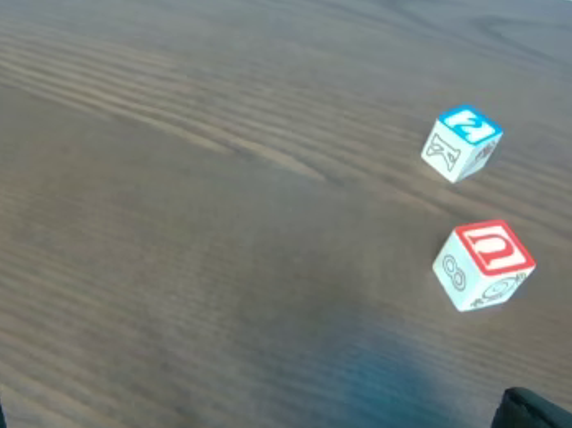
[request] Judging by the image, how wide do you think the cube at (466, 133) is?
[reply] 3.9 cm
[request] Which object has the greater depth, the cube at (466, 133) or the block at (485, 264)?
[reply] the cube
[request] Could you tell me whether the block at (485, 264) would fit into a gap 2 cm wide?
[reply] no
